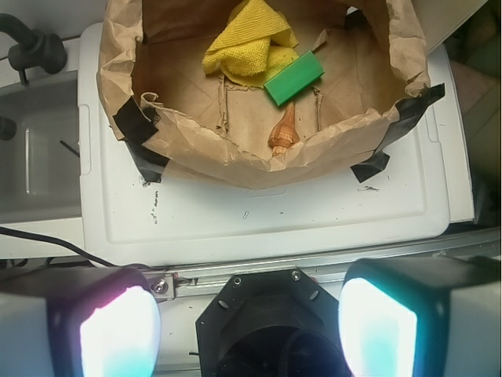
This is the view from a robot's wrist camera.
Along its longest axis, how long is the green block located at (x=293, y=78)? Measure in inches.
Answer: Roughly 2.5 inches
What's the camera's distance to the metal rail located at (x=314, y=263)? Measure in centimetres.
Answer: Roughly 27.5 centimetres
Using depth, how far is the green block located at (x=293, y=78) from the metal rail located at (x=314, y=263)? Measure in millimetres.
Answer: Roughly 200 millimetres
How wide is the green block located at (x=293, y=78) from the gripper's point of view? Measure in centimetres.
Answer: Roughly 3.0 centimetres
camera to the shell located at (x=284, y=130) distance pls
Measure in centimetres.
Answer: Roughly 26.5 centimetres
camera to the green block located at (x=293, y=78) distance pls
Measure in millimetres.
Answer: Roughly 274 millimetres
